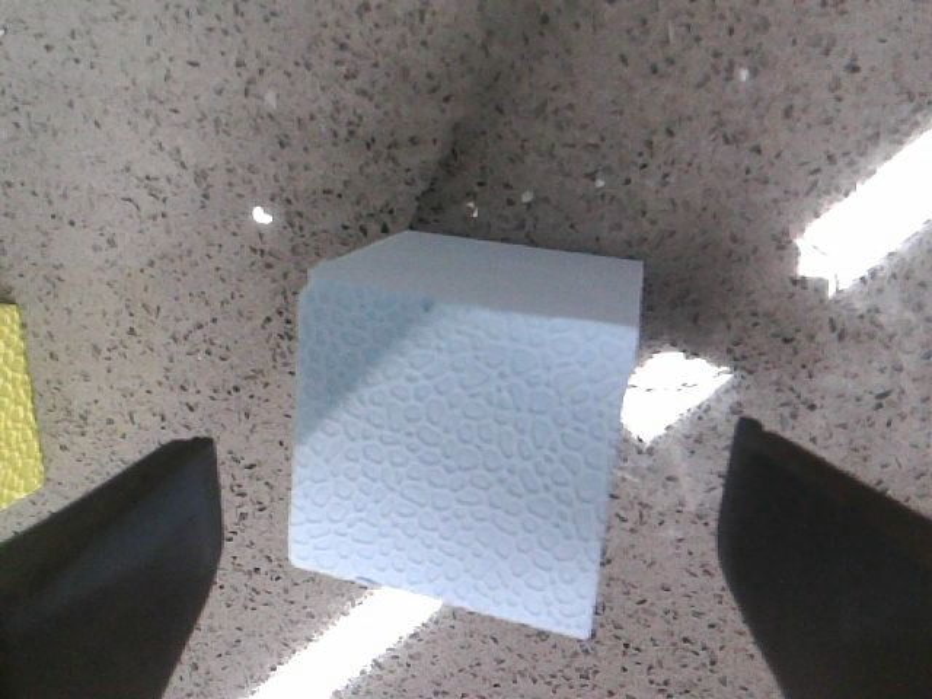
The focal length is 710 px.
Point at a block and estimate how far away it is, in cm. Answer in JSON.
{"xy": [463, 364], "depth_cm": 12.1}
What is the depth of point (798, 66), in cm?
15.2
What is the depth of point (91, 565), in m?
0.070
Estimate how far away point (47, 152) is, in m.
0.200
